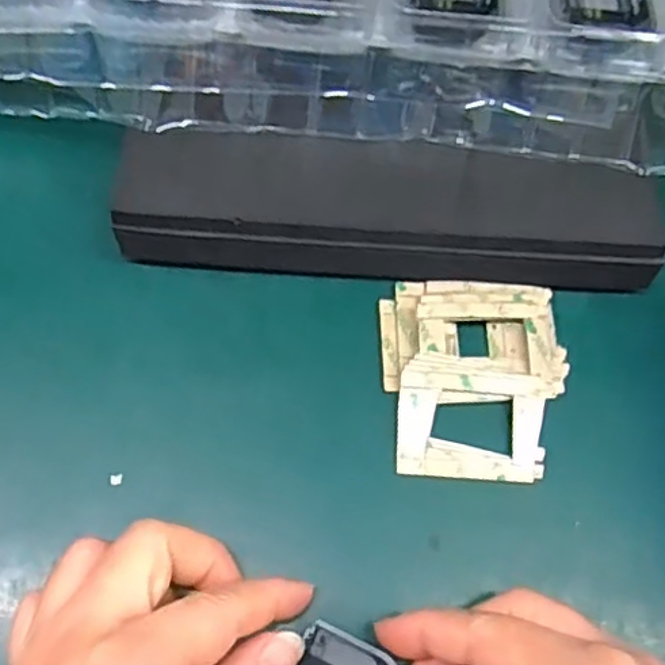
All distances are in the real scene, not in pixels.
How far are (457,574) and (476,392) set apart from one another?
69mm

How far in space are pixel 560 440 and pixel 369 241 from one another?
0.353 feet

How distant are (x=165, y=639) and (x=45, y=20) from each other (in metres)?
0.232

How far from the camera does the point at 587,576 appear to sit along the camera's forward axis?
276 millimetres

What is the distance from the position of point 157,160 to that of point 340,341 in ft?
0.335

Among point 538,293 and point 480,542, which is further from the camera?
point 538,293

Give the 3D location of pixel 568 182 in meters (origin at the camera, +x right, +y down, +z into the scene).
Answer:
(0.095, -0.061, 0.305)

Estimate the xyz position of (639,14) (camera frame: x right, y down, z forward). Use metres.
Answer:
(0.126, -0.130, 0.308)

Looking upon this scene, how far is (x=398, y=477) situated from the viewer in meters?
0.288

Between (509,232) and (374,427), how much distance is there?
0.092 m

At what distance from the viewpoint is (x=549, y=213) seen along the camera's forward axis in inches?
11.61

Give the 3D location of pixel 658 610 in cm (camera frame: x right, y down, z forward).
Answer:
(11.9, 10.1, 27.5)

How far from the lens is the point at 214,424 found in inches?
11.55

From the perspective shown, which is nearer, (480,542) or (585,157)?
(480,542)

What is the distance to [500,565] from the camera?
0.275 m

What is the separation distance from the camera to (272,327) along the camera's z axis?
312mm

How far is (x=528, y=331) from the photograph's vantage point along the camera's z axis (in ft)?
1.006

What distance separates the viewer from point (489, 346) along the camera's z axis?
1.016ft

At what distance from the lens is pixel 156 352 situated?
0.306 metres

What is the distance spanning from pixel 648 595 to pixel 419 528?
0.285 feet
